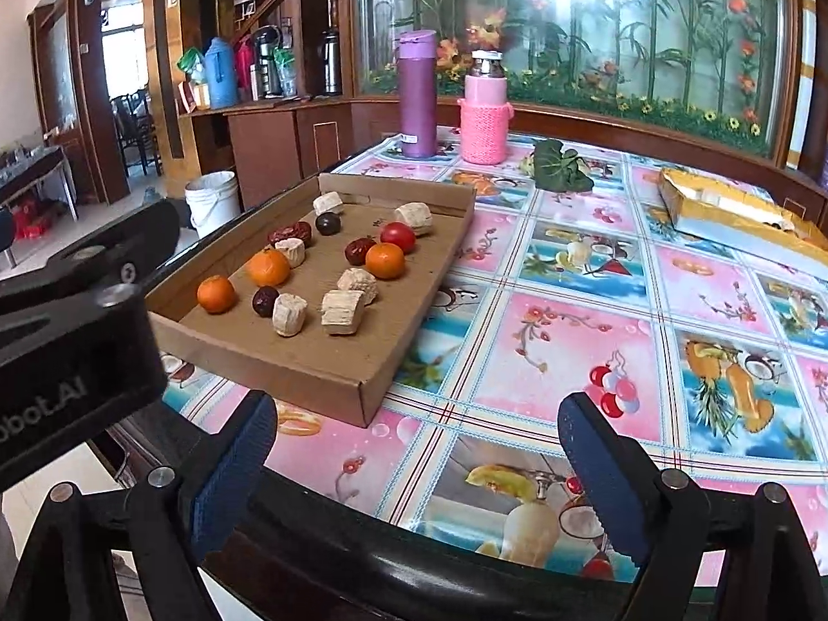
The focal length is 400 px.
Which vertical edge of the picture, left or right, is furthest from the tangerine located at <270, 267>?
Answer: right
Suppose a robot must pull the tangerine located at <270, 267>, not push it, so it ends up further off-centre in the image. Which side of the tangerine located at <270, 267> should the gripper hold, left or right?
Answer: left
